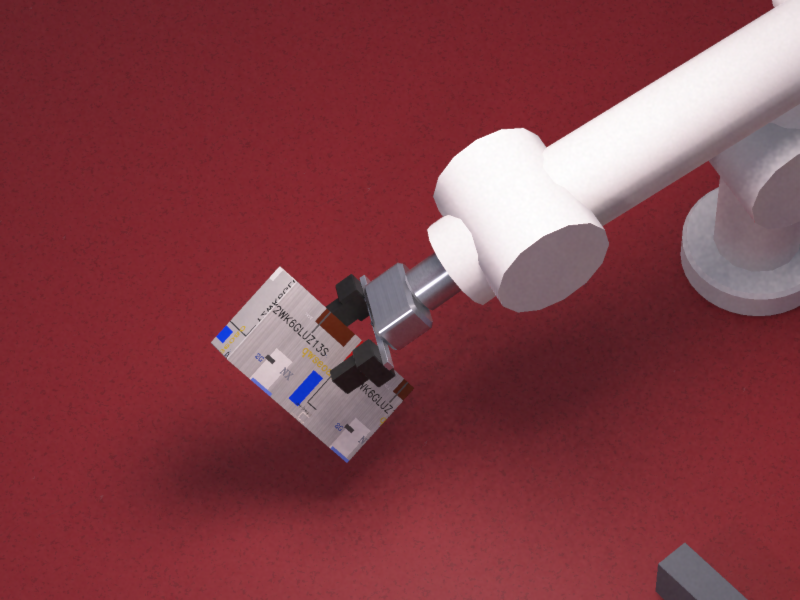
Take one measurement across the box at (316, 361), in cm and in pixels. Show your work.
Actual size ≈ 9.1 cm
Edges: (278, 403), (347, 327)
Size in the image = √((347 − 278)² + (403 − 327)²) = 103 px
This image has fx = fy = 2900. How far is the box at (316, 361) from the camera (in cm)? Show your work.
Depth = focal length × actual size ÷ size in the image = 2900 × 9.1 ÷ 103 = 256.2 cm
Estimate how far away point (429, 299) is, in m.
2.533
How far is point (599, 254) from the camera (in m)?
2.510
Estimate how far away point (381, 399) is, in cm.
260.9
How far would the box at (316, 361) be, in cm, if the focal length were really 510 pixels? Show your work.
Depth = focal length × actual size ÷ size in the image = 510 × 9.1 ÷ 103 = 45.1 cm
